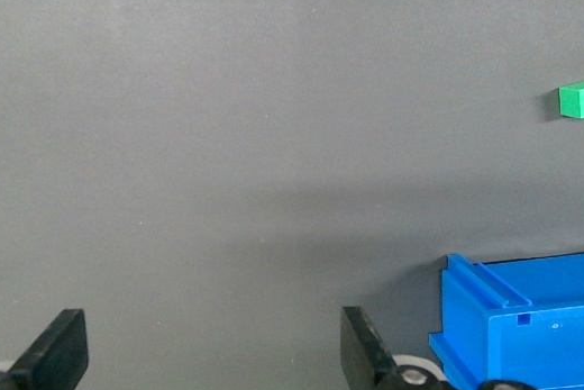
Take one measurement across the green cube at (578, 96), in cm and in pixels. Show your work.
True size ~ 4.0 cm
Edge pixels: (578, 83), (578, 118)
Size in the image = 118 - 83 = 35 px
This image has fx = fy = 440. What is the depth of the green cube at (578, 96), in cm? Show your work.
Distance = focal length * true size / size in the image = 440 * 4.0 / 35 = 50.3 cm
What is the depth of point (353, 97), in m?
0.530
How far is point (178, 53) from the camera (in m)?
0.518
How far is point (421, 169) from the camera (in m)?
0.549
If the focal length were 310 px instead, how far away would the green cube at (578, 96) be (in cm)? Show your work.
Distance = focal length * true size / size in the image = 310 * 4.0 / 35 = 35.4 cm
